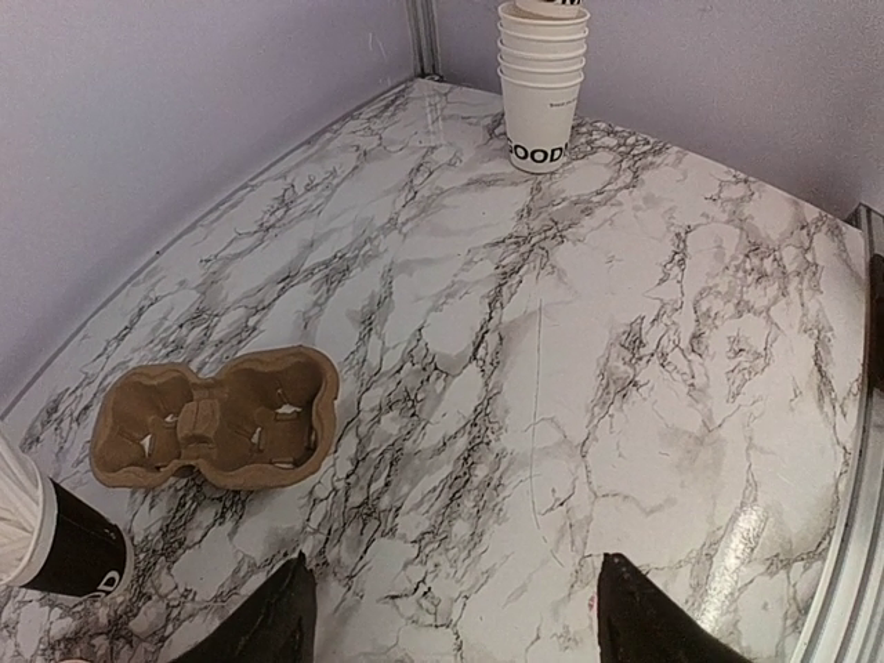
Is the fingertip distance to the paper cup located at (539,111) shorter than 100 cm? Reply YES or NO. YES
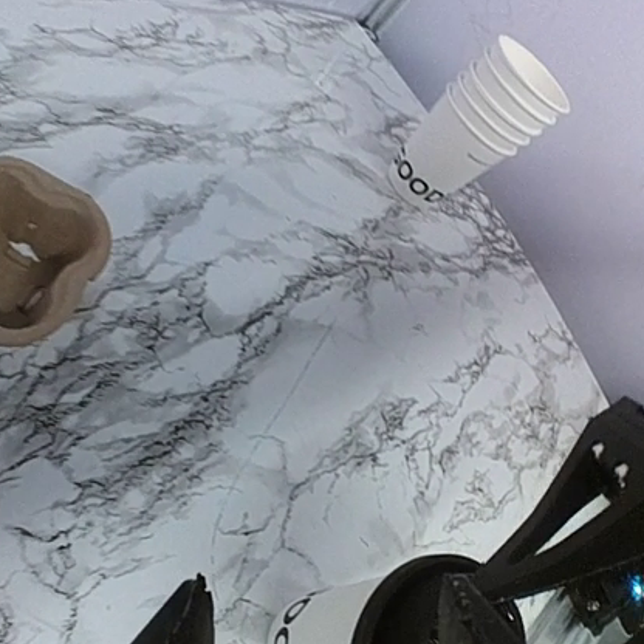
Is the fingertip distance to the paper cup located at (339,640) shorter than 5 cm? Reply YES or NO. NO
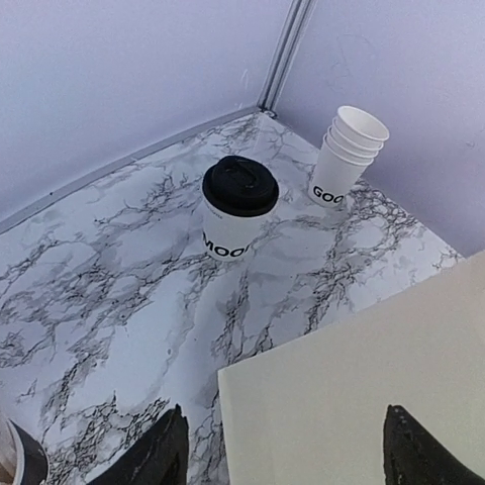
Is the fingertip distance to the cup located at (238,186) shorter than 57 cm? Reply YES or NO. YES
